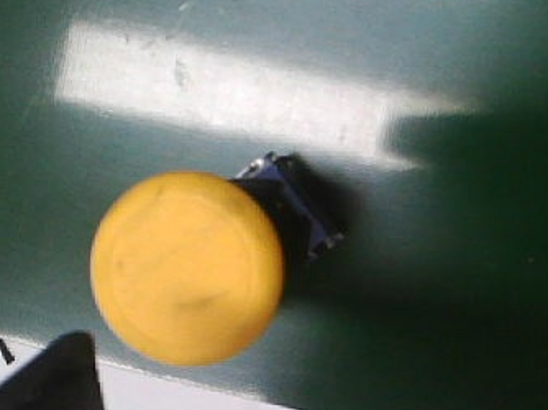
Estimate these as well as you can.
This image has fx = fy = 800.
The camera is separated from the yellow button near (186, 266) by 0.143 metres.
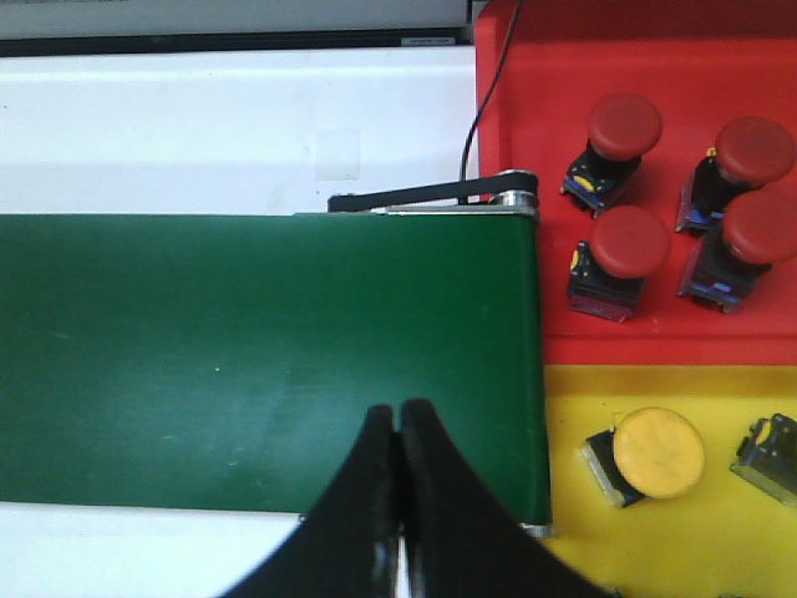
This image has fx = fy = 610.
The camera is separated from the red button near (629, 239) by 0.296 metres.
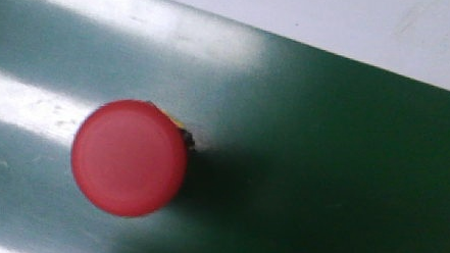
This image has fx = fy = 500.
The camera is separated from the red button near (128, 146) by 0.127 metres.
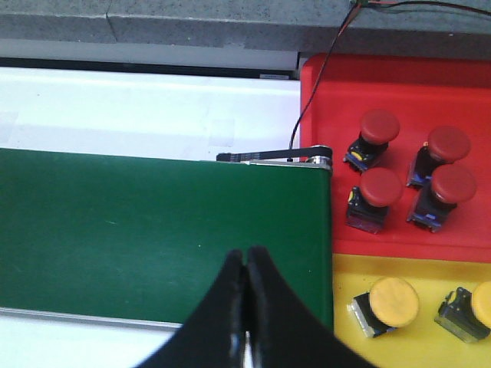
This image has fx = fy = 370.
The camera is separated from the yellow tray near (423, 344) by 0.344 metres.
